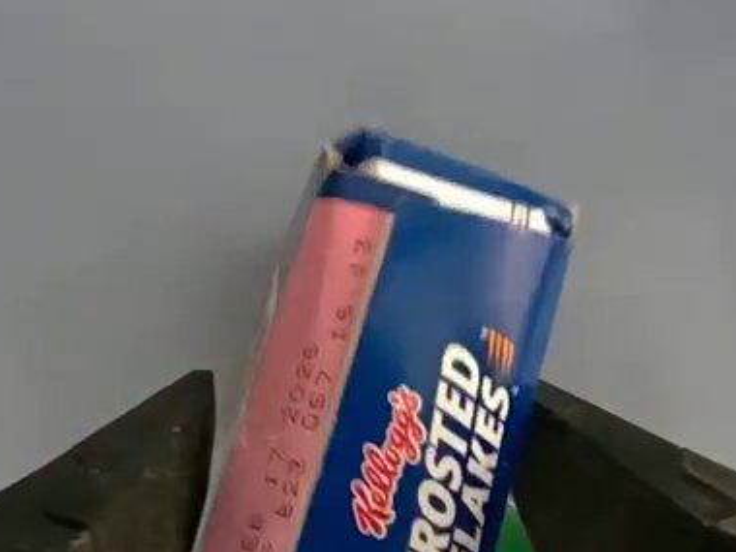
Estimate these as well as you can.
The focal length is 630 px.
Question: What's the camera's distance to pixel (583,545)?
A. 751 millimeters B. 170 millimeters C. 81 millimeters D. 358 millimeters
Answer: C.

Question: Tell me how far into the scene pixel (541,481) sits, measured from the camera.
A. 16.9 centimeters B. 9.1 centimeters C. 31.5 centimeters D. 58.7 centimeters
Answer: B.

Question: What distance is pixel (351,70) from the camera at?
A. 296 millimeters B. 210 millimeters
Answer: B.

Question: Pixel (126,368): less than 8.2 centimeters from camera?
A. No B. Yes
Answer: A.

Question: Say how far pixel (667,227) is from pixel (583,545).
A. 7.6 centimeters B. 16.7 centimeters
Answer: B.

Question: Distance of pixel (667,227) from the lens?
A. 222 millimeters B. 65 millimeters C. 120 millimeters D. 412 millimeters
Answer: A.

